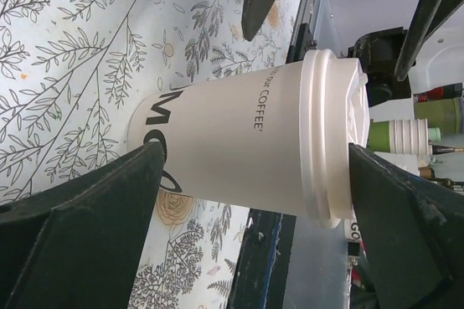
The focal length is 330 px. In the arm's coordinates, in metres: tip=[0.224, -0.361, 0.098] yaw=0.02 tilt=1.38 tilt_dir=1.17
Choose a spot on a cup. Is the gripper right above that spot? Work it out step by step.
Cup: at (260, 139)
Spot straight below the gripper: (198, 153)
Gap right in the image ≈ -0.010 m (measured in the arm's xy plane; from this camera angle, the point appears right of the landing spot)
Gap up in the image ≈ 0.003 m
Image right, in the arm's axes = (cos(yaw), sin(yaw)) = (cos(0.02), sin(0.02)) = (1.000, 0.020)
Image up, in the arm's axes = (-sin(yaw), cos(yaw)) = (-0.020, 1.000)
Move = gap right × image right + gap up × image up = -0.010 × (1.000, 0.020) + 0.003 × (-0.020, 1.000) = (-0.010, 0.003) m
Goal = tip + move = (0.224, -0.361) + (-0.010, 0.003) = (0.214, -0.358) m
Distance to move = √((-0.010)² + 0.003²) = 0.010 m
Lined up (within 0.02 m)? 0.010 < 0.02, so yes
